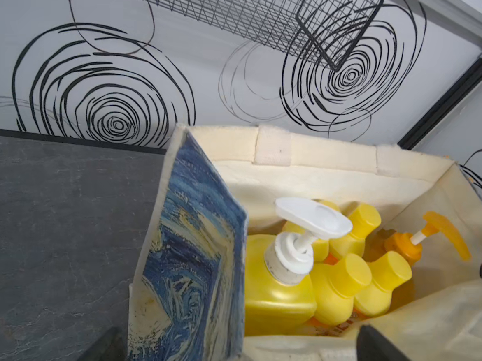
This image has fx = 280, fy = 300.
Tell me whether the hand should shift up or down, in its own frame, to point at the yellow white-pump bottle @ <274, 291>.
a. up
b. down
b

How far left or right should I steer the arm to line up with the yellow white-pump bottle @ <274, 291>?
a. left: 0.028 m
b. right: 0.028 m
b

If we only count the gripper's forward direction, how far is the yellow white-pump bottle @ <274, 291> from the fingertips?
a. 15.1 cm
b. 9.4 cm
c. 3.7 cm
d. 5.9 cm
b

